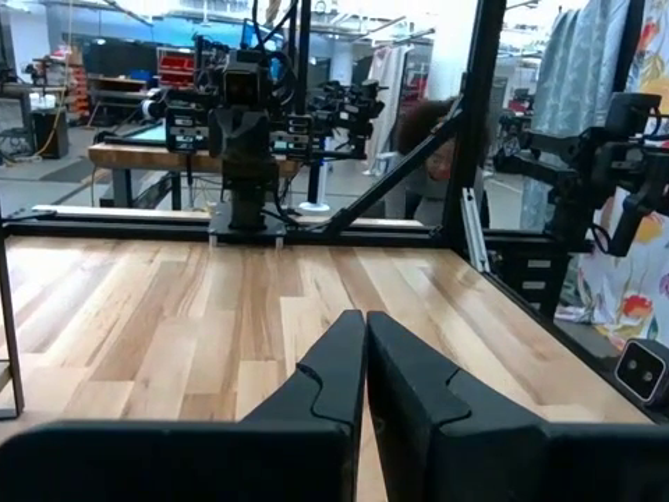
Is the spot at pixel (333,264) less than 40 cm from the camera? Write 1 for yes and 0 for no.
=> 0
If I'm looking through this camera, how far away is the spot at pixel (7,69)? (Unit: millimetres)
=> Maybe 4281 mm.
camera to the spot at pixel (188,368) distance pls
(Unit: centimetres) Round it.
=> Around 42 cm.
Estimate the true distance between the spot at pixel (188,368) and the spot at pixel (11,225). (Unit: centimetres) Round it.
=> 48 cm or so.
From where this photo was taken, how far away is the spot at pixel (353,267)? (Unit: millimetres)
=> 707 mm, roughly.
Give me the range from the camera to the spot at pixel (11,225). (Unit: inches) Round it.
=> Maybe 27 in.
